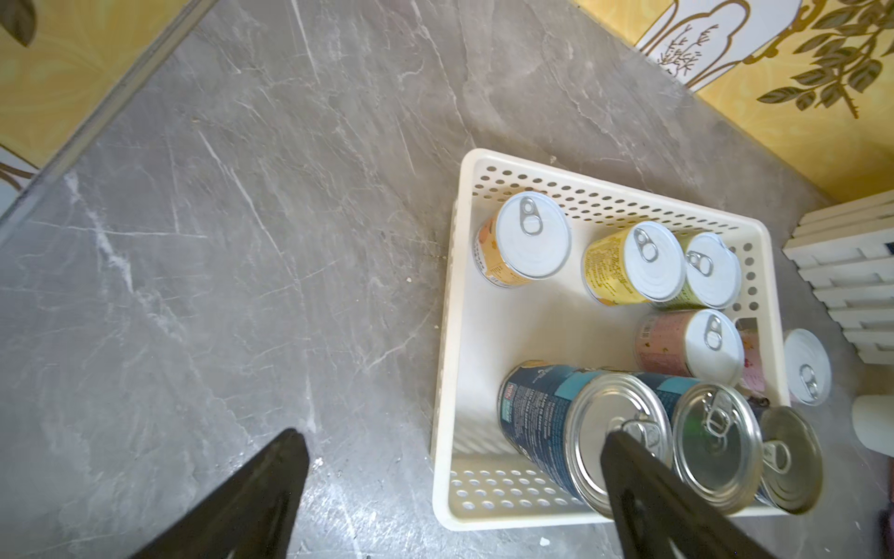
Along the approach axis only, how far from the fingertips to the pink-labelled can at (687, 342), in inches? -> 7.1 inches
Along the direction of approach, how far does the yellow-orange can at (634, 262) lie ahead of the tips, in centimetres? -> 21.0 centimetres
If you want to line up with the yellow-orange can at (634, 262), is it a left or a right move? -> Right
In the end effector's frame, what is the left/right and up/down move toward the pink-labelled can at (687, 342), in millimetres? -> Right: 233 millimetres / down: 108 millimetres
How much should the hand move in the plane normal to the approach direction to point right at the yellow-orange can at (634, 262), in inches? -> Right: 7.1 inches / down: 1.6 inches
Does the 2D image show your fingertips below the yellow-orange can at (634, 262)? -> Yes
